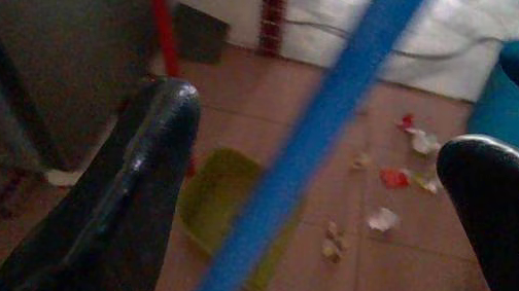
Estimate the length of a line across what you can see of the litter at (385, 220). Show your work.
True size ≈ 6.9 cm
Edge pixels: (372, 214), (398, 227)
Size in the image = sqrt((398 - 372)^2 + (227 - 214)^2) = 29 px
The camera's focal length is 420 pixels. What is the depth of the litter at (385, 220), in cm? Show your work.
Depth = focal length * true size / size in the image = 420 * 6.9 / 29 = 99.9 cm
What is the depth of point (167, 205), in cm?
8.5
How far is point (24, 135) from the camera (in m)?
0.805
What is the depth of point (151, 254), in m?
0.078
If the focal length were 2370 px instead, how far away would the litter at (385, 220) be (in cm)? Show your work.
Depth = focal length * true size / size in the image = 2370 * 6.9 / 29 = 563.9 cm
